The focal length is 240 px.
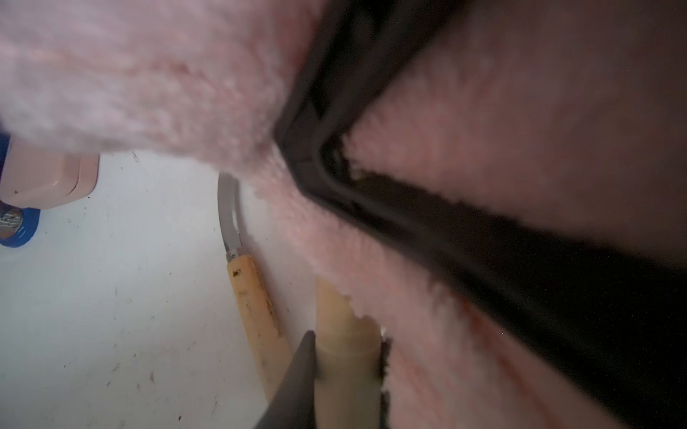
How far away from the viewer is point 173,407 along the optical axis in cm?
17.7

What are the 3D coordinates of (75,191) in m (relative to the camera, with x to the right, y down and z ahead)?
(-0.256, -0.017, 0.228)

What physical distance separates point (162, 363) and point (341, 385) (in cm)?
18.9

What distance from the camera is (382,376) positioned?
0.264 ft

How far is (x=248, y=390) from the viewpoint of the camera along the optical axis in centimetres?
17.2

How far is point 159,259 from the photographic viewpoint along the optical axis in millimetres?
212

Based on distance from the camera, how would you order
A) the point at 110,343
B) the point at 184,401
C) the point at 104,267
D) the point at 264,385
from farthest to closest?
1. the point at 104,267
2. the point at 110,343
3. the point at 184,401
4. the point at 264,385

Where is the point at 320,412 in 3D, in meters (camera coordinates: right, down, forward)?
(-0.006, 0.049, 0.062)

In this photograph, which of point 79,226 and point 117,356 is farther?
point 79,226

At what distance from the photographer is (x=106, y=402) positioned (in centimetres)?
18.6

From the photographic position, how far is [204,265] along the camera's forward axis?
0.203m

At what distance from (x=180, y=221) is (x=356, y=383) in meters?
0.214

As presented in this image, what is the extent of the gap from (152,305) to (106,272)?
0.200ft

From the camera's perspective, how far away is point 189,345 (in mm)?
187

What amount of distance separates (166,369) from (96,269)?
0.380 feet

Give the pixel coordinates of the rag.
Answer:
(148, 75)

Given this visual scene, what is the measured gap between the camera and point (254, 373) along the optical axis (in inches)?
6.87

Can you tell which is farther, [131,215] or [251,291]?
[131,215]
